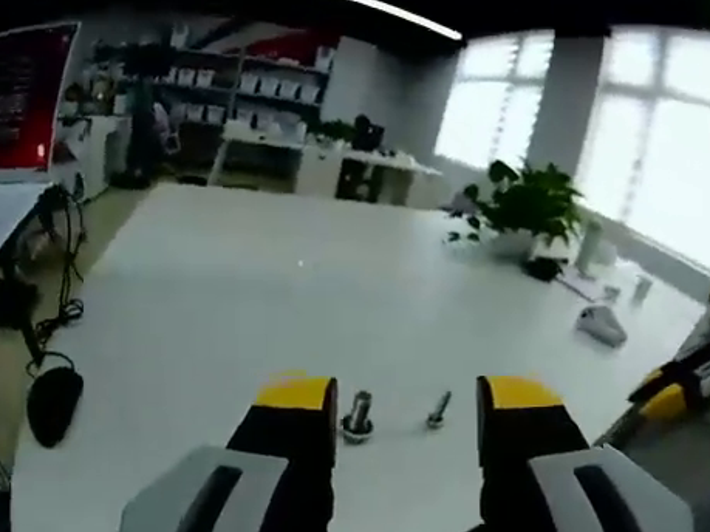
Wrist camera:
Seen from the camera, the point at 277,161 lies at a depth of 17.3 ft.
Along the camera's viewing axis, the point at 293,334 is 1.6 ft out.
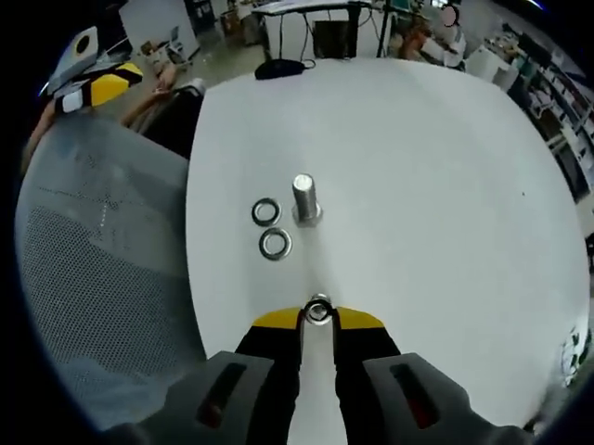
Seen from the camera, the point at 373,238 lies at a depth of 0.7 ft.
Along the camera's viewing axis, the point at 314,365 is 0.5 ft out.
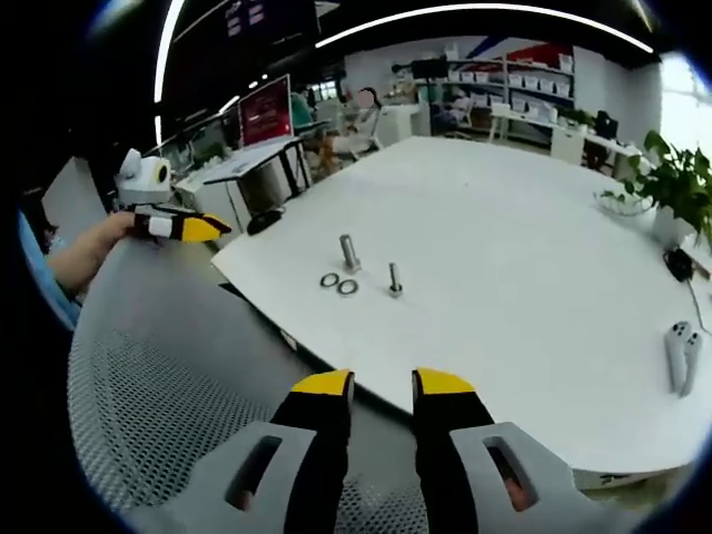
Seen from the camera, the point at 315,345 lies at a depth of 1.0 ft.
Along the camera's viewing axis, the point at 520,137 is 12.6 ft out.
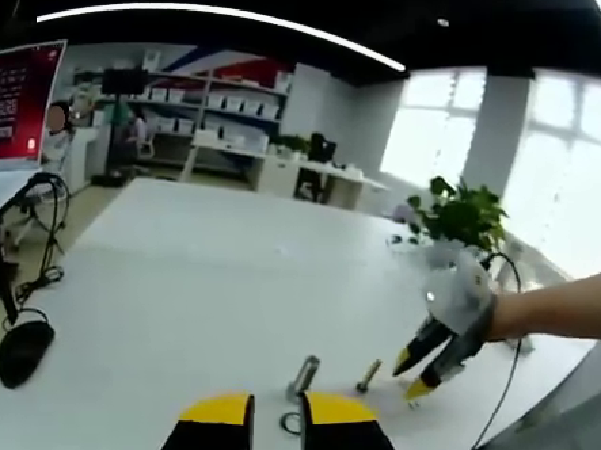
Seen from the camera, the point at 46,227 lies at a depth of 6.5 ft.
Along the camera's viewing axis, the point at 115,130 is 12.1 ft out.
